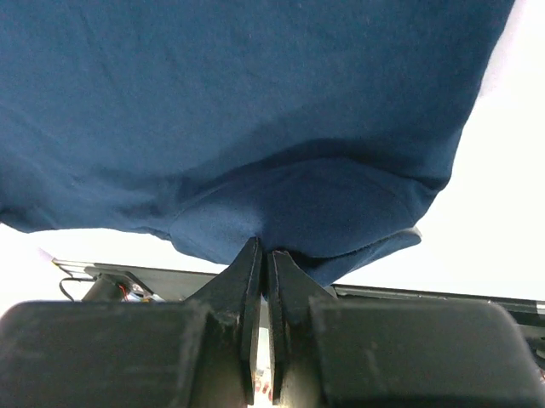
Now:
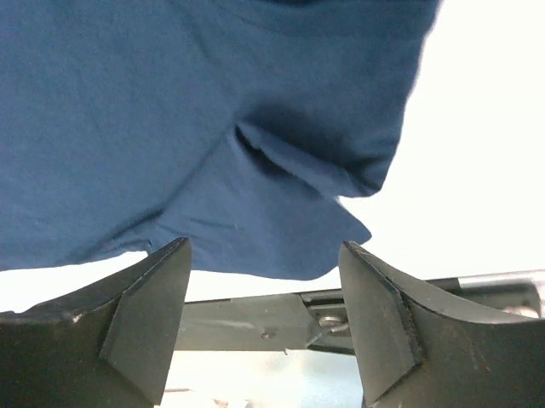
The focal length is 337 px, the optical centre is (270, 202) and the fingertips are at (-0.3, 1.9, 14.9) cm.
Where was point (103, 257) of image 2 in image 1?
[129, 231]
